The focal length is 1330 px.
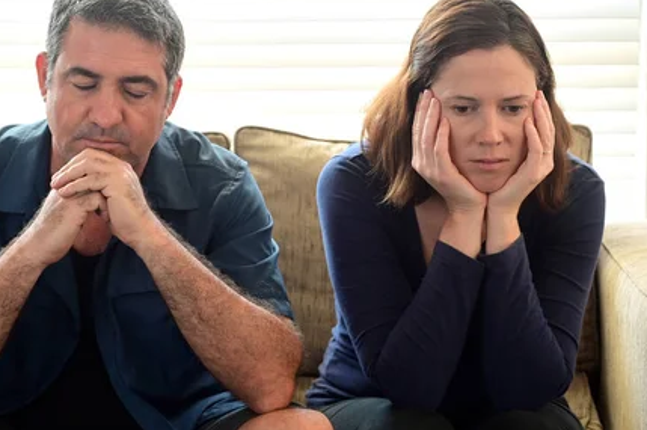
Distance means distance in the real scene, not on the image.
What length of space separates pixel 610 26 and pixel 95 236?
1.40m

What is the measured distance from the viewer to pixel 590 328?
8.33 feet

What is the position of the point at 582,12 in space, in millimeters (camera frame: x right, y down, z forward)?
(578, -450, 2967)

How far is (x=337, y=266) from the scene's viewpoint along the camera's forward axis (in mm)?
2059

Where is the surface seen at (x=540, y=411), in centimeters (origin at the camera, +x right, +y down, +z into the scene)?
(32, 29, 199)

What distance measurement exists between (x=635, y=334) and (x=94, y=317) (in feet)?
2.87

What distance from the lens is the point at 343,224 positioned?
2.07 m

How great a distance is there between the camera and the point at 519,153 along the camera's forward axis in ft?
6.72

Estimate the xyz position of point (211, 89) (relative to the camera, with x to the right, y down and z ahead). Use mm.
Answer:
(-252, -282, 2992)

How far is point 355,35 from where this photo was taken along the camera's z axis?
2966 mm

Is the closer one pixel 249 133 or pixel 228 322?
pixel 228 322

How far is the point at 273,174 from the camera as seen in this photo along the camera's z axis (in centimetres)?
262

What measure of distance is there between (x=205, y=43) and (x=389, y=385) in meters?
1.25

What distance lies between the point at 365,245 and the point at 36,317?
0.52 m

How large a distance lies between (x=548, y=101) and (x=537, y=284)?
0.29 metres

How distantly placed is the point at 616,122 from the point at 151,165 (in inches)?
50.9

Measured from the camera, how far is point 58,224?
1905mm

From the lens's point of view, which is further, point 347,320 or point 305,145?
point 305,145

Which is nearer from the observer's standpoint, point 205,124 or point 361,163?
point 361,163

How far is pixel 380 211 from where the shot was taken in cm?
210

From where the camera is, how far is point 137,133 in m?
2.00
